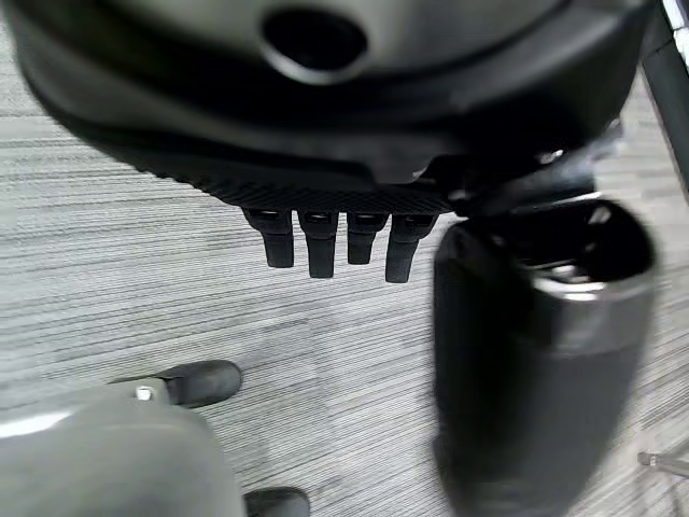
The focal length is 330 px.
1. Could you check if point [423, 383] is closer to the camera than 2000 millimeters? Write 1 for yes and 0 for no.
1
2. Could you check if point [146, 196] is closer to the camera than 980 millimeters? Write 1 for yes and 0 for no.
1
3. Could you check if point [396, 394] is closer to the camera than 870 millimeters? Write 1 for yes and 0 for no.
1
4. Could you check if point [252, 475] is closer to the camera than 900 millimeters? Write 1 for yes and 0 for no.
1
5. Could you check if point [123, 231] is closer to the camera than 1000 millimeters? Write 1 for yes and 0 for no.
1
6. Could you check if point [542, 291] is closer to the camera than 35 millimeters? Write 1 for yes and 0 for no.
0
